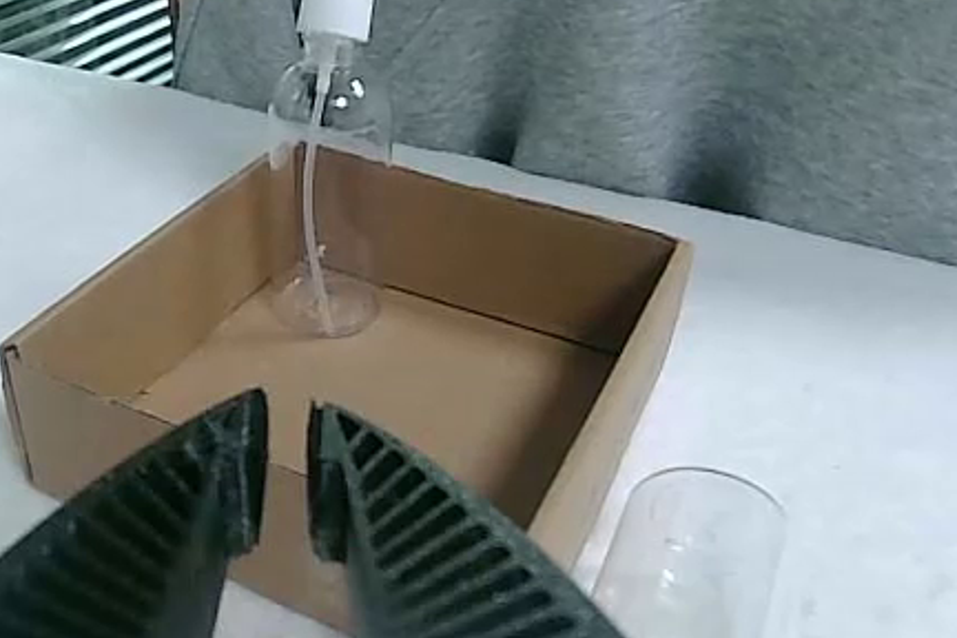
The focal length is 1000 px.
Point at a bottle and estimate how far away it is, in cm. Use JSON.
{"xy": [328, 107], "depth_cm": 33.0}
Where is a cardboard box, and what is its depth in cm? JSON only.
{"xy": [517, 342], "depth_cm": 37.4}
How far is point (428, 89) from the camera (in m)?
0.504
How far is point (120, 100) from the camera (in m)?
0.561
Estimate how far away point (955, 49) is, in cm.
38.8
